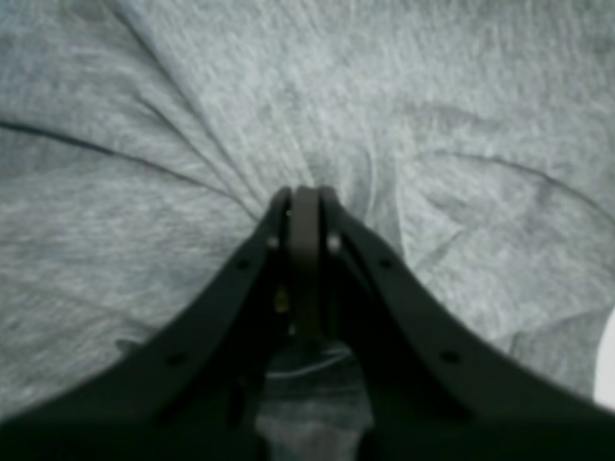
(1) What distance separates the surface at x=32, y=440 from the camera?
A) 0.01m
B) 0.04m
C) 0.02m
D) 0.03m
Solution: B) 0.04m
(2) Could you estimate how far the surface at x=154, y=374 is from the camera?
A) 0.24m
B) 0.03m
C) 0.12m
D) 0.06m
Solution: D) 0.06m
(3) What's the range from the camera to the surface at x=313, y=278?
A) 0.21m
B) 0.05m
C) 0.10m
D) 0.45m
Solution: C) 0.10m
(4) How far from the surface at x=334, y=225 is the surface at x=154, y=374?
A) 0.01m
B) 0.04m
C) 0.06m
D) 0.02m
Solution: C) 0.06m
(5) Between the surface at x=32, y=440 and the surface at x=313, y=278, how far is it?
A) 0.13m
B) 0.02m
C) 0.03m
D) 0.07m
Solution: D) 0.07m
